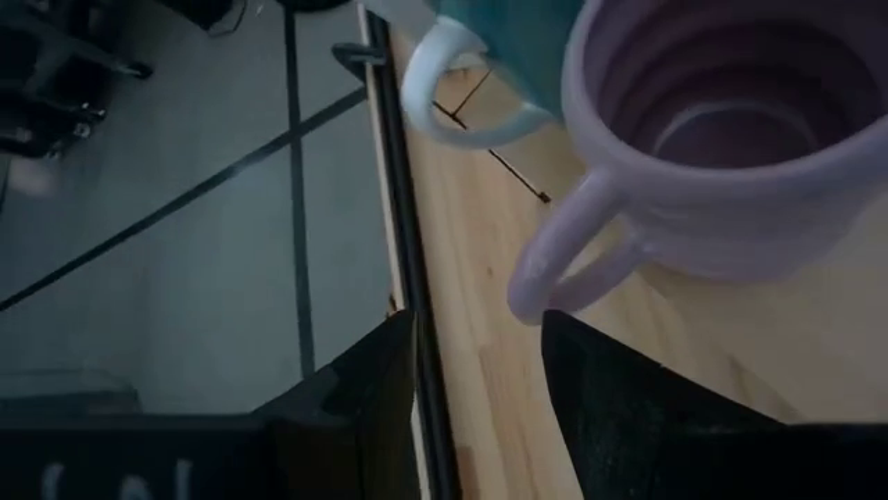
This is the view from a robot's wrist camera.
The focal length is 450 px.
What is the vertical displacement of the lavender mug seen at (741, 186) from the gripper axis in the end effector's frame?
The up/down move of the end effector in its own frame that lines it up with the lavender mug seen at (741, 186) is 0.037 m up.
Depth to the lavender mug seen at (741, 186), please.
From the lens, the lavender mug seen at (741, 186) is about 0.094 m away.
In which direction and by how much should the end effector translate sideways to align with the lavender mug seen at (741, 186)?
The lateral offset of the lavender mug seen at (741, 186) from the gripper fingertips is 0.052 m right.
